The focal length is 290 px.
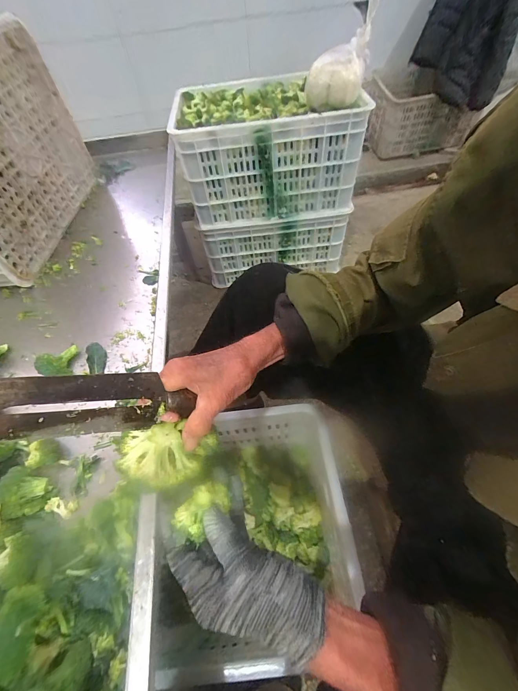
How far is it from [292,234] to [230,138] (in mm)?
339

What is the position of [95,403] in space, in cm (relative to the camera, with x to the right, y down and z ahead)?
(-14.7, 5.2, 25.9)

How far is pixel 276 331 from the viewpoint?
1.099 ft

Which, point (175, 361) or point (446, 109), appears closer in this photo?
point (175, 361)

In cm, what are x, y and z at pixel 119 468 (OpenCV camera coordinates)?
(-13.7, 12.2, 28.4)

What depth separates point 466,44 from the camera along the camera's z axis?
1156mm

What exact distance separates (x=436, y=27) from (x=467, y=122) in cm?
44.9

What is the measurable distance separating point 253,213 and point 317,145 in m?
0.25

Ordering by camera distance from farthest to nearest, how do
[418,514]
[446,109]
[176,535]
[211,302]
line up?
[446,109]
[211,302]
[418,514]
[176,535]

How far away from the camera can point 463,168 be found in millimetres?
208

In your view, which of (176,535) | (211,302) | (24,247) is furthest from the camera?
(211,302)

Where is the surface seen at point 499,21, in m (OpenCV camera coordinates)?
(0.923, -1.242, 1.108)

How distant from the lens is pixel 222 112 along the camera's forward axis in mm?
780

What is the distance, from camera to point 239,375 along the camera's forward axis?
0.31 meters

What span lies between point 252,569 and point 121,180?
1.02 metres

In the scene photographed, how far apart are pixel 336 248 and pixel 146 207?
63.4 centimetres

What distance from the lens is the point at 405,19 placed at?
4.071ft

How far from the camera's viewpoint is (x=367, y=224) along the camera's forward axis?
1.38 metres

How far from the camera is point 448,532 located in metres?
0.33

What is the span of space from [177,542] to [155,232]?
26.00 inches

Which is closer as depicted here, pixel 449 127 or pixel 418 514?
pixel 418 514

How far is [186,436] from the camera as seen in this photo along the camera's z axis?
297 millimetres

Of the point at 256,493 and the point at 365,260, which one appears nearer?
the point at 365,260
